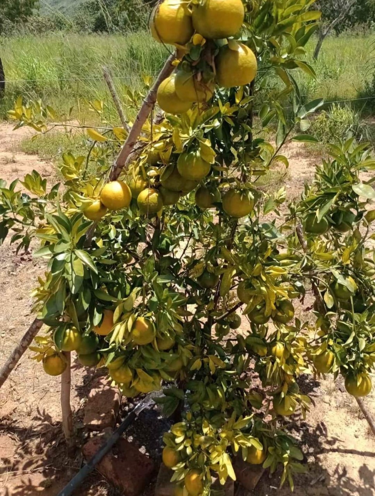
Can you tell me which is farther away, the red rock @ x=102, y=405 or the wooden stake @ x=140, y=120?
Answer: The red rock.
I'm wondering whether the yellow citrus fruit @ x=235, y=66 is less wide than 0.14 m.
Answer: Yes.
